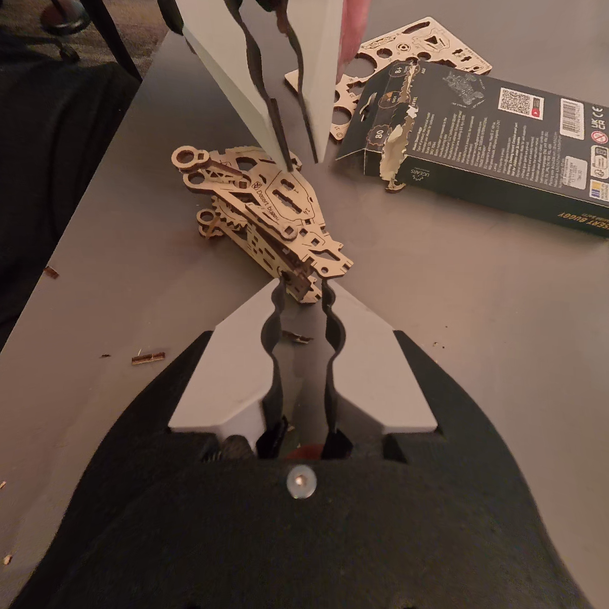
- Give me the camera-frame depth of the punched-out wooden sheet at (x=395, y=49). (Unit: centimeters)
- 23.9 cm or so.
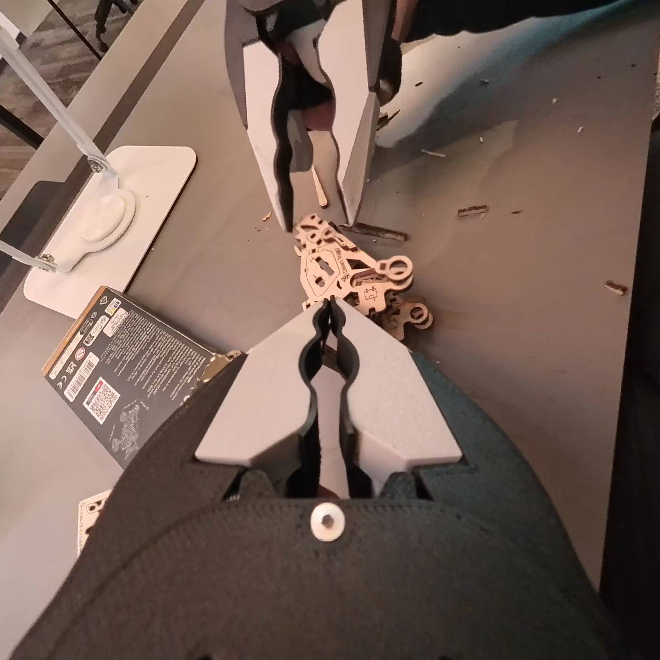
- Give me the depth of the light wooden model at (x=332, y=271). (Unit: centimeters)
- 16.7 cm or so.
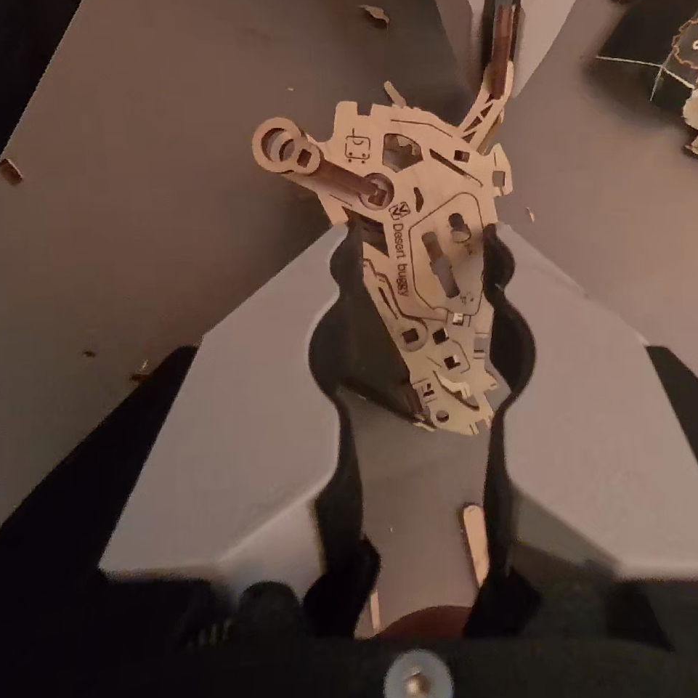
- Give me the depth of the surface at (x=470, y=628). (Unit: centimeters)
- 20.0 cm or so.
